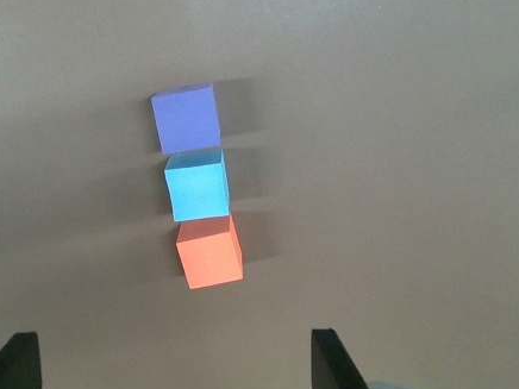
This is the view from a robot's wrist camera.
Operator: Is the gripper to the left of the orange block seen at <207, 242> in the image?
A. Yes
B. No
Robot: A. Yes
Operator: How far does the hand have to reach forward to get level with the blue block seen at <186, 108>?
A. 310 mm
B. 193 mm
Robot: A. 310 mm
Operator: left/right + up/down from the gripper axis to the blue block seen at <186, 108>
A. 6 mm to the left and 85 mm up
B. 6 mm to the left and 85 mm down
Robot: A. 6 mm to the left and 85 mm up
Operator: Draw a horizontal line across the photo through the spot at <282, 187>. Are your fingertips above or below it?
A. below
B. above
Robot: A. below
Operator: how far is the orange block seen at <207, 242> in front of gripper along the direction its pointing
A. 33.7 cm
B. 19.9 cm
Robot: A. 33.7 cm
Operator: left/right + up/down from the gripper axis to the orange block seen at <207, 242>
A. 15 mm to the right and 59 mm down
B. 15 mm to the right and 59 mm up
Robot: A. 15 mm to the right and 59 mm down
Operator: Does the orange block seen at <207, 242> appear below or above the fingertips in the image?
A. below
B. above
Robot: B. above
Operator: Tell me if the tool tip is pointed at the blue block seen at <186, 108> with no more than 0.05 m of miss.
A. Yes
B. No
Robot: B. No
